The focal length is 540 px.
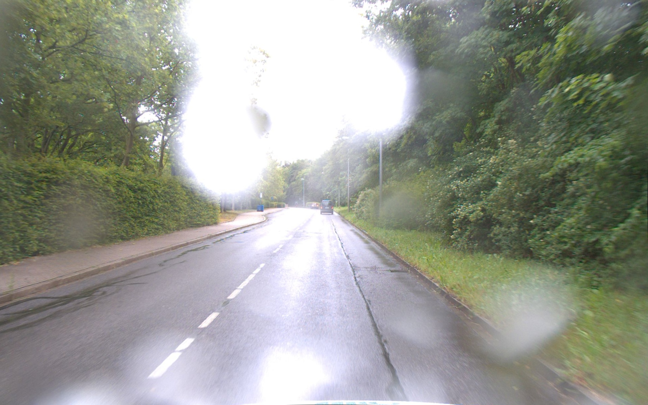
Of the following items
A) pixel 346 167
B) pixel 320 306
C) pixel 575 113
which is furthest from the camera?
pixel 346 167

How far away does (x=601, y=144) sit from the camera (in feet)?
23.6

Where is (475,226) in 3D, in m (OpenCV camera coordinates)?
(3.15, 0.57, 11.80)

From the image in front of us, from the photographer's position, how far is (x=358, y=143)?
2385 inches

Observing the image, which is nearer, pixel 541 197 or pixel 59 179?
pixel 541 197

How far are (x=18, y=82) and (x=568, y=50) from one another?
38.0ft

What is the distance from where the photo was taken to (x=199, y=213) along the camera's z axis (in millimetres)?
30560

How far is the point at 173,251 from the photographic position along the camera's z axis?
56.8 ft

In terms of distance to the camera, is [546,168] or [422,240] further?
[422,240]

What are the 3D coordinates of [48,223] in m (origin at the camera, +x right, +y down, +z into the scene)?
(-7.26, 0.59, 14.06)

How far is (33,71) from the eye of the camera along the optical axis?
1317 centimetres

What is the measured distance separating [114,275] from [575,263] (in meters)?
9.14

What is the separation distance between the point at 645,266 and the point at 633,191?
97 centimetres

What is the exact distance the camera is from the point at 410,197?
870 inches

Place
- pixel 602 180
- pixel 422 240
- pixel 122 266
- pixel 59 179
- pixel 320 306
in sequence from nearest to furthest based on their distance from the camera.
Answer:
pixel 602 180, pixel 320 306, pixel 122 266, pixel 59 179, pixel 422 240

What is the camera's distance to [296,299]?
8.57m

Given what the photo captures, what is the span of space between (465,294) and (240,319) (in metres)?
3.48

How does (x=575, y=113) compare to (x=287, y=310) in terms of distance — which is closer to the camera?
(x=287, y=310)

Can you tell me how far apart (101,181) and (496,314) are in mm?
13795

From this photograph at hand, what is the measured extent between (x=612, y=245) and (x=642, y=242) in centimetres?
129

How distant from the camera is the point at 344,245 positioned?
19.7 metres

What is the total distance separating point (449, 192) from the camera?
43.6 feet

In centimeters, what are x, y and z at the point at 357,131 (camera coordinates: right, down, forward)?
(310, -710, 5970)
